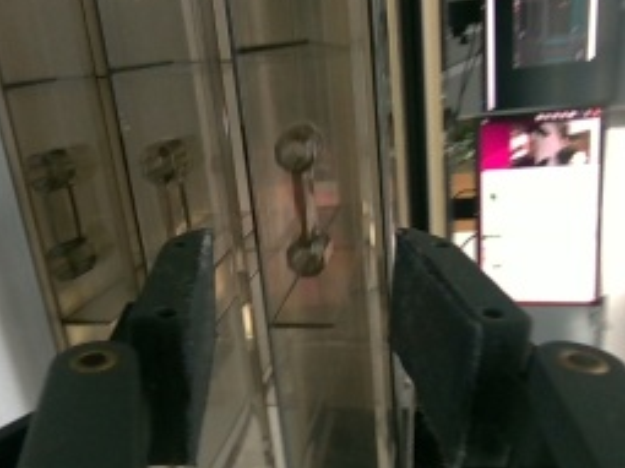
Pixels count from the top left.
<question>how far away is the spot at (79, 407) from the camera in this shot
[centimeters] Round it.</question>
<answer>About 6 centimeters from the camera.</answer>
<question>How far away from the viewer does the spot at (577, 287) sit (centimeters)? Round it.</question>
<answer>Somewhere near 226 centimeters.</answer>
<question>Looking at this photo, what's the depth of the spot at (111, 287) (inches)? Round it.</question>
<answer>The spot at (111, 287) sits about 5 inches away.</answer>
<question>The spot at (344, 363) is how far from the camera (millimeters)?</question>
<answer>Somewhere near 132 millimeters.</answer>
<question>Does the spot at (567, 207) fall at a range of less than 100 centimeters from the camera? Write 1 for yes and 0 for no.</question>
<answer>0</answer>
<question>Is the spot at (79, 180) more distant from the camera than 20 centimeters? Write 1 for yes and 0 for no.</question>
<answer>0</answer>
